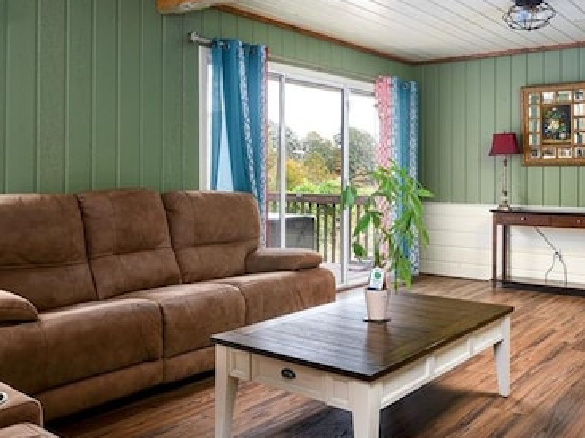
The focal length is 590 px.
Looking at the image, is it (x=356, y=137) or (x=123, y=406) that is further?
(x=356, y=137)

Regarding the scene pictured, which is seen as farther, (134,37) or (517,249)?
(517,249)

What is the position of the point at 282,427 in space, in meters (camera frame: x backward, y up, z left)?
(-2.78, -0.95, 0.03)

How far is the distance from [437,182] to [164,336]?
4.30 meters

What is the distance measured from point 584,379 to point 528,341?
75 centimetres

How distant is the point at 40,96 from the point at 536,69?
184 inches

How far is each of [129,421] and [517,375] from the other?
209cm

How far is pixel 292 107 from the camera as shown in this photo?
527cm

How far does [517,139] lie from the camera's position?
5.84 metres

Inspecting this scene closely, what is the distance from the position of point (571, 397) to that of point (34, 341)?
102 inches

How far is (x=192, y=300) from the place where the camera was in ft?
10.8

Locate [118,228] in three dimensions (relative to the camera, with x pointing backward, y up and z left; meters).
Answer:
(-3.63, -0.05, 1.02)

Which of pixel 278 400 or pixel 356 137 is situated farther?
pixel 356 137

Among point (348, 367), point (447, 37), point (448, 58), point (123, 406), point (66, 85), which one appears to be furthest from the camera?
point (448, 58)

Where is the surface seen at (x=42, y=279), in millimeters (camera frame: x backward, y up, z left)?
(-3270, -310, 1303)

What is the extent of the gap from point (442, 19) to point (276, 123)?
1.67m

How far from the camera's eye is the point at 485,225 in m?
6.25

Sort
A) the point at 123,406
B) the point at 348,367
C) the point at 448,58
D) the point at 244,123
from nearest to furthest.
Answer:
the point at 348,367
the point at 123,406
the point at 244,123
the point at 448,58

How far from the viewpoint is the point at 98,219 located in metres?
3.55

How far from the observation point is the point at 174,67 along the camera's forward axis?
424cm

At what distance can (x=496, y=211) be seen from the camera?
5783 mm

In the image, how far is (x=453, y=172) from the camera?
21.3ft

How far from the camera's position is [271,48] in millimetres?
4941
